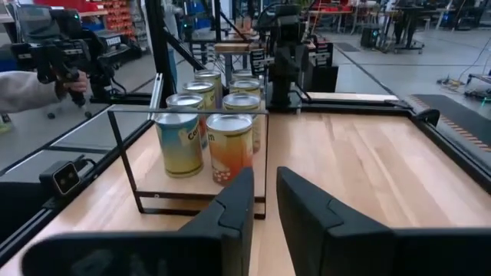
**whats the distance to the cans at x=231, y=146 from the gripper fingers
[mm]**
236

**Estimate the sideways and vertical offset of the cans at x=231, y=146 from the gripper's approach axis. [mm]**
left 31 and down 76

